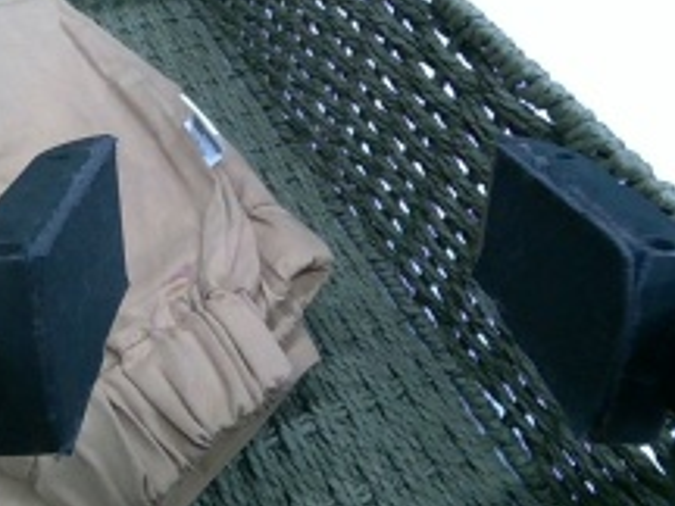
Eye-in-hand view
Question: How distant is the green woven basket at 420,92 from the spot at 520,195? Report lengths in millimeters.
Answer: Roughly 121 millimeters

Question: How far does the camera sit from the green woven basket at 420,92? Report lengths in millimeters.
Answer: Roughly 217 millimeters

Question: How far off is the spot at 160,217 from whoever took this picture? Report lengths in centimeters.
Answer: Roughly 23 centimeters

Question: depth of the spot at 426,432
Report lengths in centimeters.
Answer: Roughly 23 centimeters

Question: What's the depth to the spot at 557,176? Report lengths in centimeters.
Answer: Roughly 10 centimeters

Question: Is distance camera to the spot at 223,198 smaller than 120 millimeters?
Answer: Nope

